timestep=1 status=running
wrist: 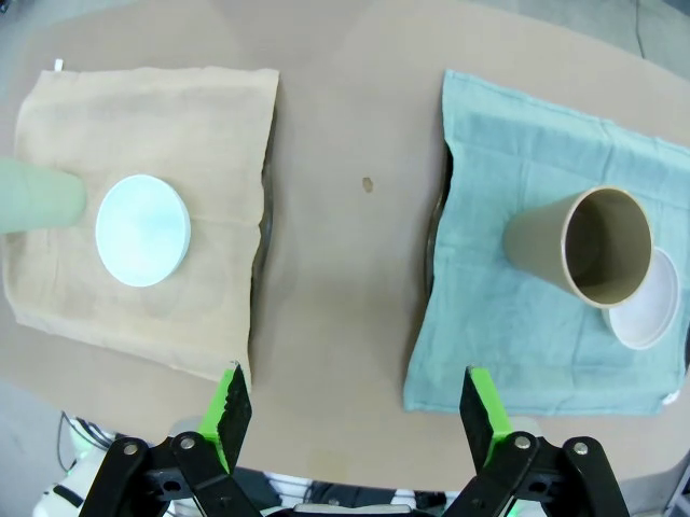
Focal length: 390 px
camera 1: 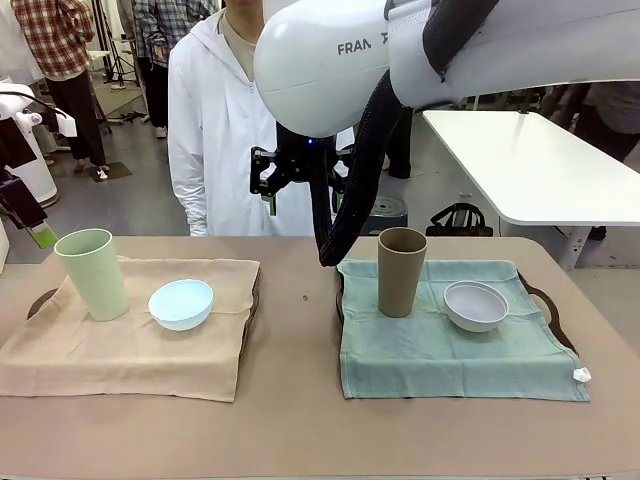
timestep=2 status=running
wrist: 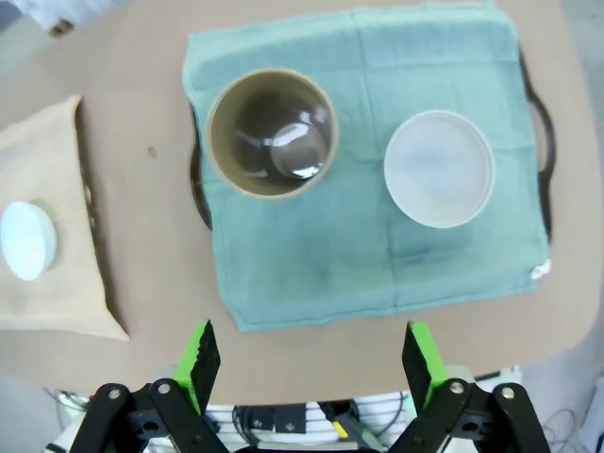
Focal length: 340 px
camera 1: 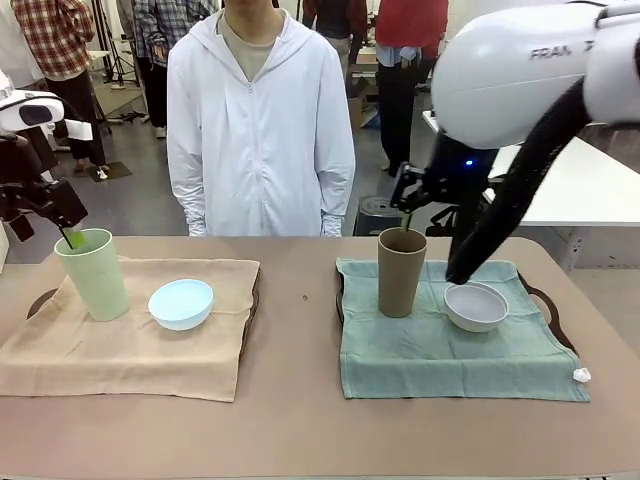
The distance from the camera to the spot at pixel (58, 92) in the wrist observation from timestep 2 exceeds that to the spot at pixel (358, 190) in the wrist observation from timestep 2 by 7.5 centimeters.
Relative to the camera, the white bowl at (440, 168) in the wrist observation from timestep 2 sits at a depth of 33.2 centimeters.
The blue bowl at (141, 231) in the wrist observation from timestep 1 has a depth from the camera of 36.2 centimeters.
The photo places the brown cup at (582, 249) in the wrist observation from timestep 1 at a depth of 33.4 centimeters.
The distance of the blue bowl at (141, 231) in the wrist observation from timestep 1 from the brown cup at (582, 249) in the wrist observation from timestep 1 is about 43.9 centimeters.
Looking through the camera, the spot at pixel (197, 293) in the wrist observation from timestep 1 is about 38.5 centimeters away.
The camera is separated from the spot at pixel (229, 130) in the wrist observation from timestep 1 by 36.4 centimeters.
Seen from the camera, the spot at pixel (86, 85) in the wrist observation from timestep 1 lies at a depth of 36.7 centimeters.
